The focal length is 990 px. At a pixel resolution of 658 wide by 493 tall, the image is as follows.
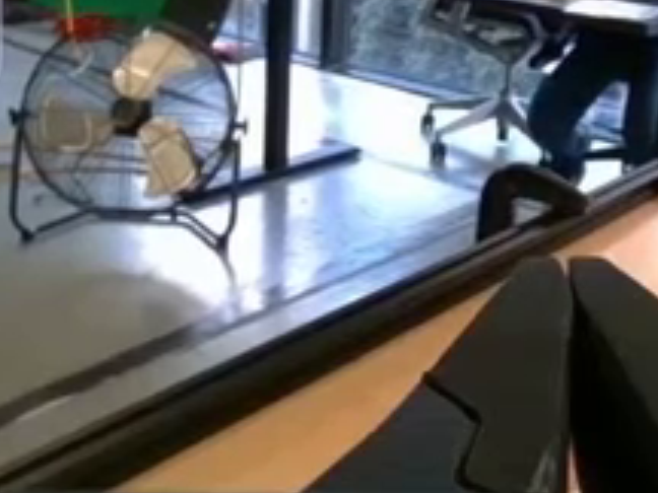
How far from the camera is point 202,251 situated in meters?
2.799

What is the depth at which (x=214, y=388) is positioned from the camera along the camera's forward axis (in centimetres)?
47.3

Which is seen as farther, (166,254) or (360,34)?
(360,34)

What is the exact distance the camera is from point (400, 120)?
3982 millimetres

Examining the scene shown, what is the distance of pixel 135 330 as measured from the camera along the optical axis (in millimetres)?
2392

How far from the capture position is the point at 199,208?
9.945ft

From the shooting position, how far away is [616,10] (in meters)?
2.121

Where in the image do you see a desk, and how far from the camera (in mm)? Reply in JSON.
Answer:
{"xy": [598, 7], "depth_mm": 2157}

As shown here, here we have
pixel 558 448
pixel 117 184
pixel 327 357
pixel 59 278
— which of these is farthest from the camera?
pixel 117 184

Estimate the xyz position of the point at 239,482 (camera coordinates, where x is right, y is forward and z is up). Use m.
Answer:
(-0.035, 0.430, -0.097)

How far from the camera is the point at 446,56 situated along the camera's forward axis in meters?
4.062

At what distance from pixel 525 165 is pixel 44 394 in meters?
1.622

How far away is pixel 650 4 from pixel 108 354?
1.480m

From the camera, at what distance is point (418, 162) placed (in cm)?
355.1

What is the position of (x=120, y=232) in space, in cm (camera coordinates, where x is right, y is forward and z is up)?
(-57.8, 289.4, 4.7)

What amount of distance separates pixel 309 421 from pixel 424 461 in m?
0.413

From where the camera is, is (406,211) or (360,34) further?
(360,34)

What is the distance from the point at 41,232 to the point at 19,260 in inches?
6.22
